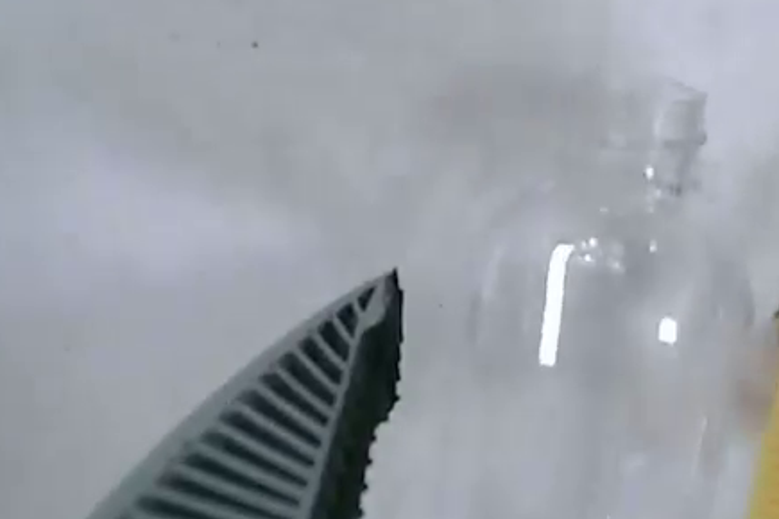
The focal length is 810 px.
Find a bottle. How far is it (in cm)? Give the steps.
Position in the image: (593, 376)
Opposite edges: (466, 338), (743, 353)
Apparent span = √((743 - 466)² + (353 - 338)²) = 277 px
Physical span ≈ 4.9 cm
Depth = focal length × physical span / apparent span = 810 × 4.9 / 277 = 14.3 cm
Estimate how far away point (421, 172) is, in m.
0.133
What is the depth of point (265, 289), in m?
0.139
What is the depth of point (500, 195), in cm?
13.4
